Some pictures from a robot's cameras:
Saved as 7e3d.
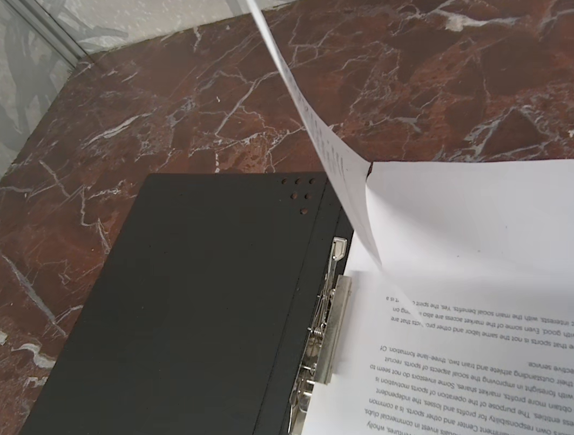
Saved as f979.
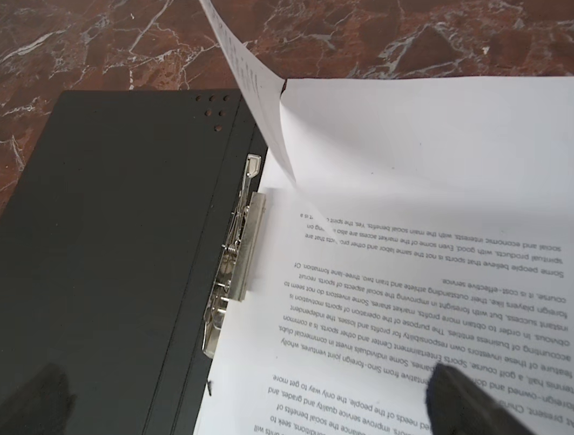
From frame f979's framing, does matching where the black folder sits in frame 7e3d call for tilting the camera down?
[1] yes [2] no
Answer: 2
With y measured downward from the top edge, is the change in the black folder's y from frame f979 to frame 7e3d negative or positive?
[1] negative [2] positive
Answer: 2
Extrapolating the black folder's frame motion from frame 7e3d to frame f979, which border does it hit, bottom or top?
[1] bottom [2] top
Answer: 2
